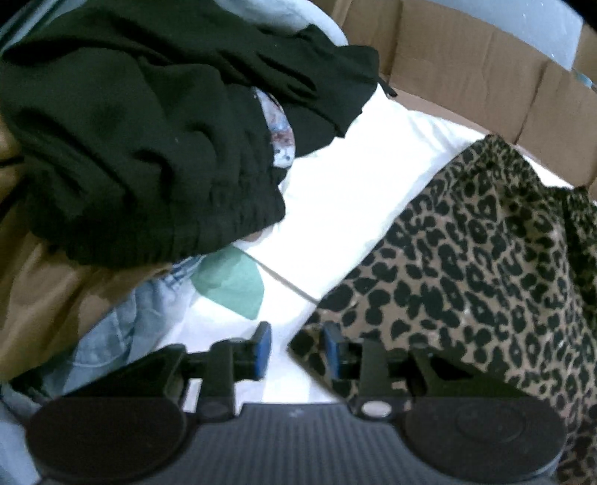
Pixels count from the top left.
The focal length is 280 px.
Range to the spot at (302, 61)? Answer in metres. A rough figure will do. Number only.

0.24

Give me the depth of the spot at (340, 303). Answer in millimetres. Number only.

184

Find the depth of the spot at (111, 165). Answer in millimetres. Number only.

83

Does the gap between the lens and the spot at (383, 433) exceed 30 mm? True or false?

true

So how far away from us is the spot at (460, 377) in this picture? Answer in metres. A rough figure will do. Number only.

0.07

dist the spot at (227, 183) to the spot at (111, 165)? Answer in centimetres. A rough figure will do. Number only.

7

